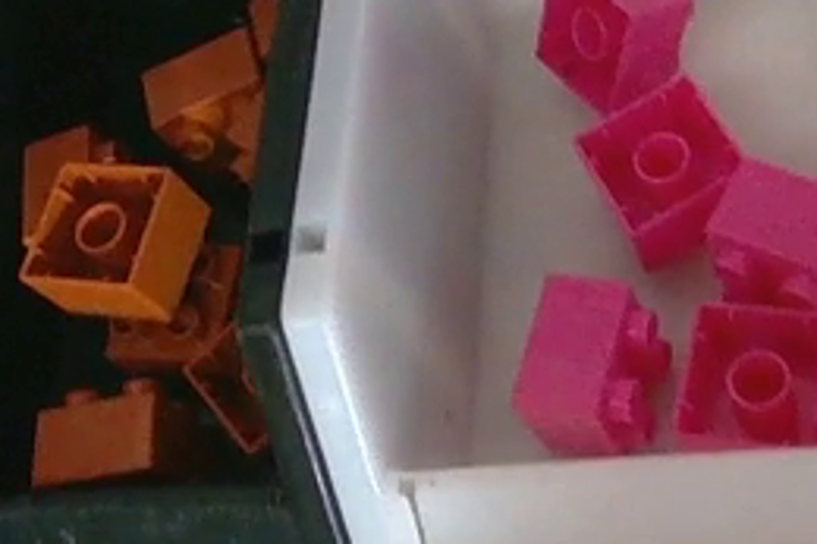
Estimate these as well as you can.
[request] With a horizontal ruler's zero at the left edge of the photo, which has the smaller reading, the orange-brown lego seen at (x=117, y=234) or the pink lego seen at (x=614, y=7)?
A. the pink lego
B. the orange-brown lego
[reply] B. the orange-brown lego
[request] If the orange-brown lego seen at (x=117, y=234) were dragged vertically to the bottom of the photo, would the bottom-left quarter contain it?
A. yes
B. no
[reply] A. yes
[request] If y grows downward from the top of the photo, does the pink brick seen at (x=664, y=155) have a bigger y than the pink lego seen at (x=614, y=7)?
A. no
B. yes
[reply] B. yes
